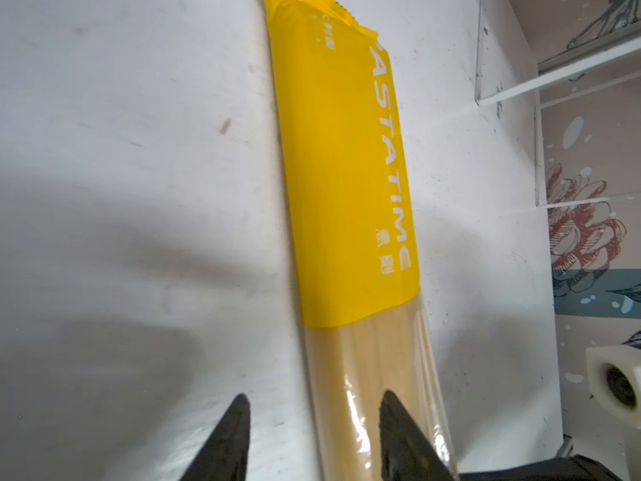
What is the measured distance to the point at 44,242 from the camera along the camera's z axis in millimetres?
78

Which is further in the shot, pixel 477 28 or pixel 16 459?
pixel 477 28

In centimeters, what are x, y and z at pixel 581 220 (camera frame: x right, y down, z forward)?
(53.8, -3.9, 61.0)

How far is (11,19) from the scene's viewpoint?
7.8 centimetres

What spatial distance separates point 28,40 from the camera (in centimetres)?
8.0

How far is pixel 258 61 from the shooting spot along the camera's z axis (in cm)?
13.4

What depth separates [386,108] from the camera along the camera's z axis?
0.170 metres

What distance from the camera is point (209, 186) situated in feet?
0.372

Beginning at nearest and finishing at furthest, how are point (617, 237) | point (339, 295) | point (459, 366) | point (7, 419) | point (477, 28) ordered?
point (7, 419)
point (339, 295)
point (459, 366)
point (477, 28)
point (617, 237)

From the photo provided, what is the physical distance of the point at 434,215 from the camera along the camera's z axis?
248 mm

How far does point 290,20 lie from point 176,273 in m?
0.114

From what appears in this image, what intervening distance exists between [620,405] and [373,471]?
14.2 centimetres

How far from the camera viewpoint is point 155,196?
0.099m

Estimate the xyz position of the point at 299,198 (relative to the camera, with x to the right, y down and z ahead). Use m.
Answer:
(-0.010, -0.018, 0.131)

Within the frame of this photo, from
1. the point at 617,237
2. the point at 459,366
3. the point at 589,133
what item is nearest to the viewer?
the point at 459,366

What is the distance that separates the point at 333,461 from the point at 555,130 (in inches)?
32.10

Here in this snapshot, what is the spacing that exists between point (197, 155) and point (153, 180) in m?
0.019

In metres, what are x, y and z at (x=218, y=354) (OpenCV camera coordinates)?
(-0.040, 0.042, 0.112)

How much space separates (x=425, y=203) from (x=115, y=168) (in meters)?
0.212

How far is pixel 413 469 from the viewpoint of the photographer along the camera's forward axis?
0.213 ft

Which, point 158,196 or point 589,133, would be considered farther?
point 589,133

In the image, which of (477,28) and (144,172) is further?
(477,28)

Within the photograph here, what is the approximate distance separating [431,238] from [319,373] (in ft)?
0.505
